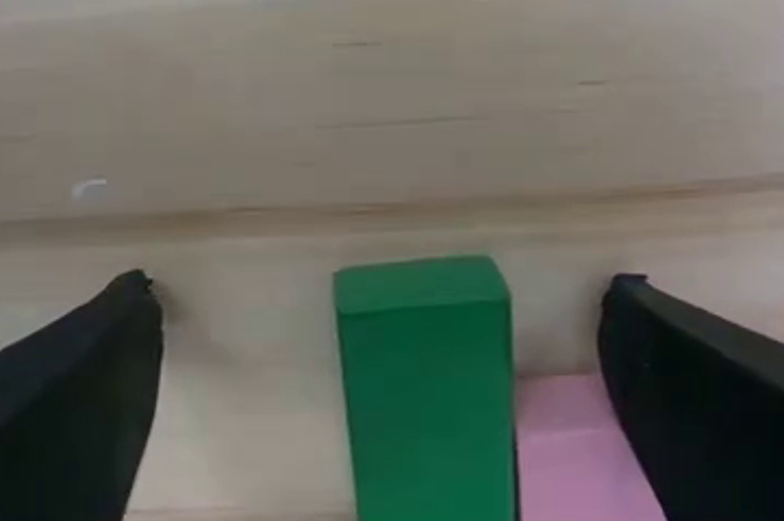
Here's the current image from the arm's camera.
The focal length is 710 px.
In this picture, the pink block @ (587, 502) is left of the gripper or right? Right.
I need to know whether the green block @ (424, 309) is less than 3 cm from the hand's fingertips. Yes.
